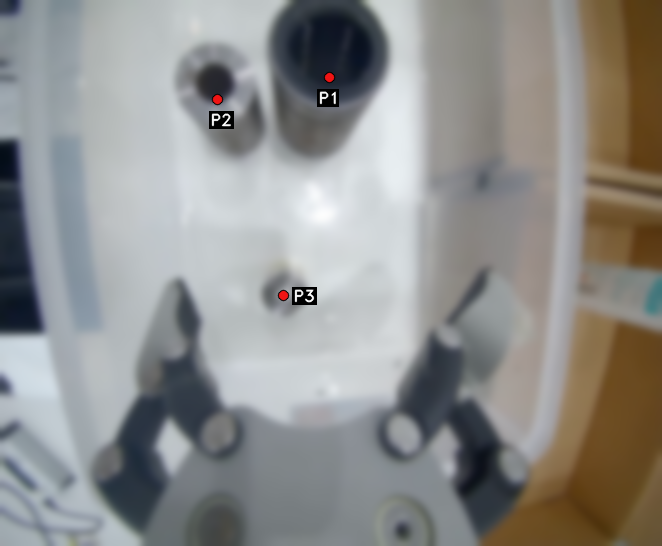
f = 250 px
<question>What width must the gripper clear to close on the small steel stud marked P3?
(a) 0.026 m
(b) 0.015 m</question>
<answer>a</answer>
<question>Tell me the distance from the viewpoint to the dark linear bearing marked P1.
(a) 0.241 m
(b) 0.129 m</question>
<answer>b</answer>
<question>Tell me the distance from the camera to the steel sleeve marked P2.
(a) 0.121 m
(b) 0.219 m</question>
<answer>a</answer>
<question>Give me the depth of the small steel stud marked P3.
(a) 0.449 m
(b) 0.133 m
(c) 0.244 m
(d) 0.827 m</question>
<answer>b</answer>
